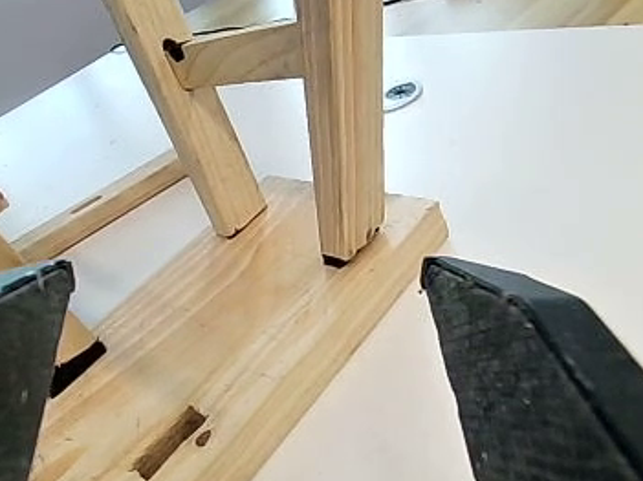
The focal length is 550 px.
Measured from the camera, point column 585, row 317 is 7.3 centimeters away.
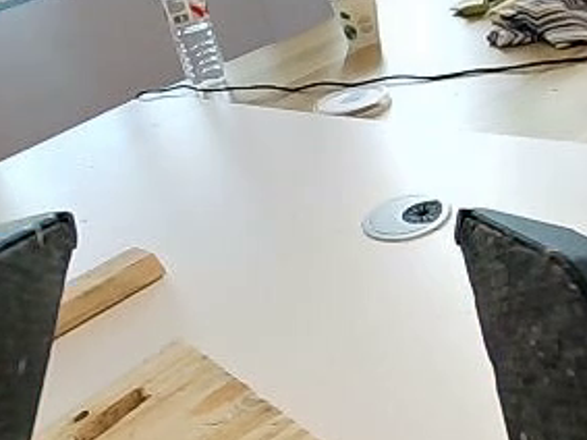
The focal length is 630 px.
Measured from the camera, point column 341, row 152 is 57.8 centimeters away.
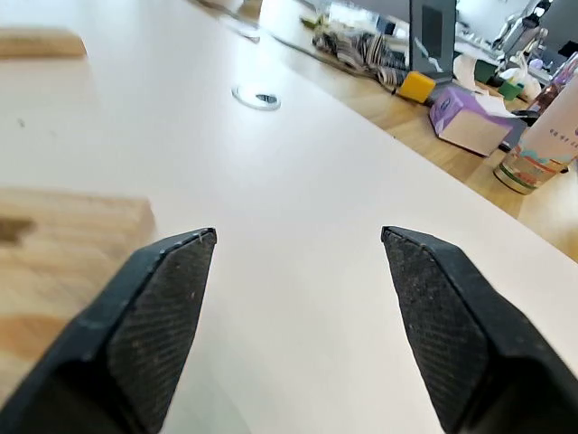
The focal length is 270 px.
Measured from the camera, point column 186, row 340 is 7.9 centimeters away.
